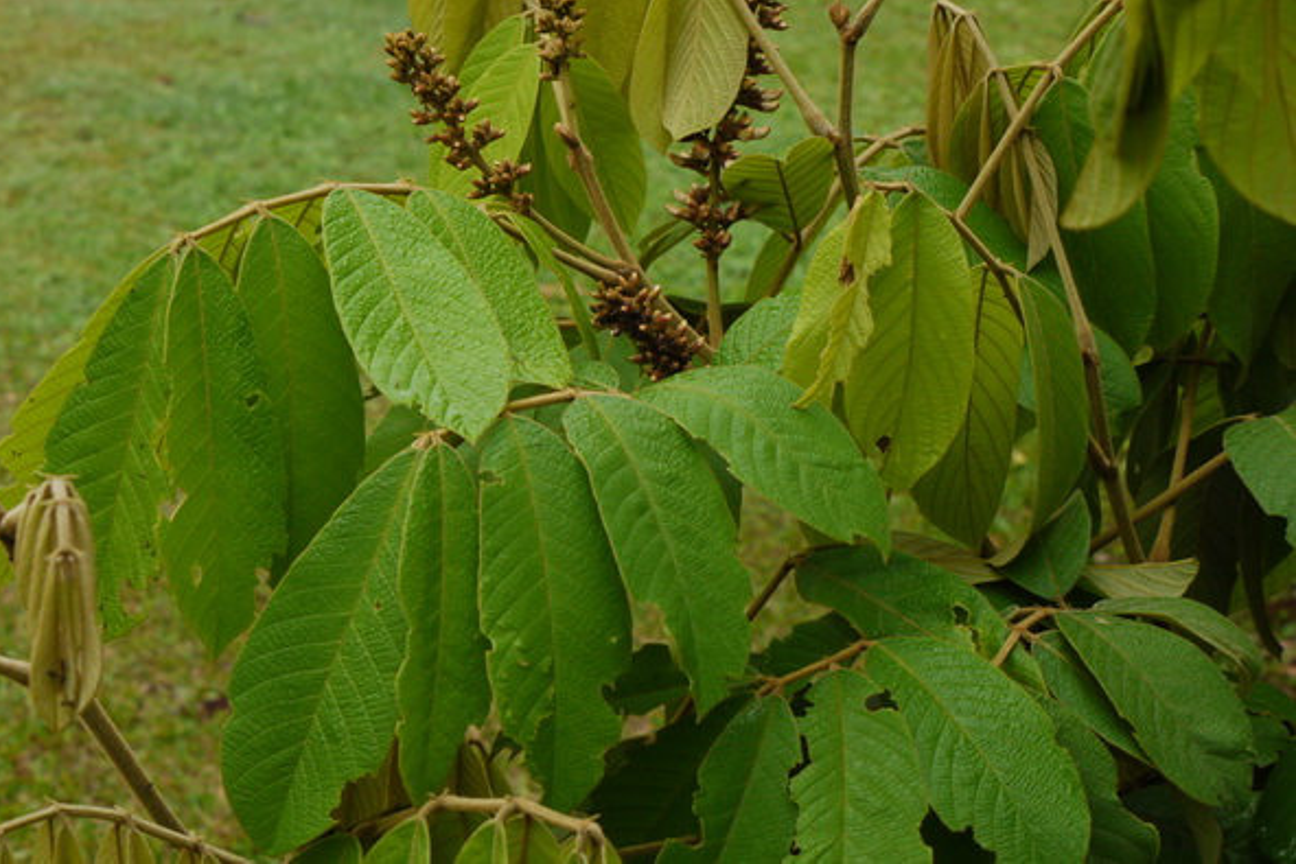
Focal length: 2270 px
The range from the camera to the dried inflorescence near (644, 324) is 0.86 m.
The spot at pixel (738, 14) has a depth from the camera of 0.87 m.
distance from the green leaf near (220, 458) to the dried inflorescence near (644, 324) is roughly 0.18 m
